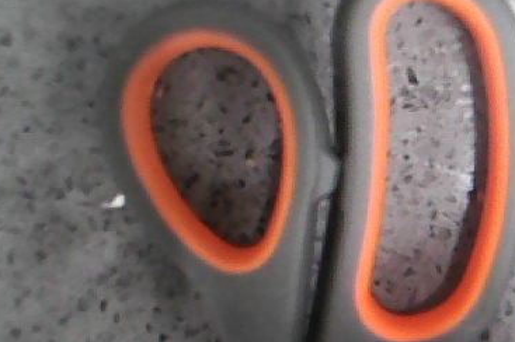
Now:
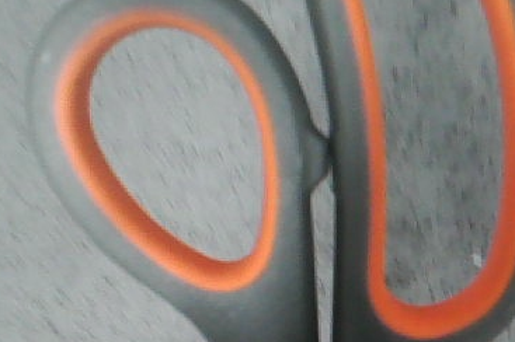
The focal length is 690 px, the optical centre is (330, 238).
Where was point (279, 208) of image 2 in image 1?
moved
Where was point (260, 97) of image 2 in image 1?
moved
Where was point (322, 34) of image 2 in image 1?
moved
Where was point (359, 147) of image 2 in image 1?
moved
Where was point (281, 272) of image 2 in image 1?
moved
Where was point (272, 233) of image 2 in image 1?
moved
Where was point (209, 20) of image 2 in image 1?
moved
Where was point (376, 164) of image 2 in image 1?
moved
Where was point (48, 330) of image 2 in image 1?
out of view
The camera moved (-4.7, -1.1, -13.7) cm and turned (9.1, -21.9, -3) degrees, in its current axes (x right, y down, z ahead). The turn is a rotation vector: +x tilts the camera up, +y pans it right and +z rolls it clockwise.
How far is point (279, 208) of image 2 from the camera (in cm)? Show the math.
In image 1: it moved, so can't triangulate
Depth by eye ≈ 10.6 cm
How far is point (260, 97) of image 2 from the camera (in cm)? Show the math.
In image 1: it moved, so can't triangulate
Depth by eye ≈ 10.4 cm
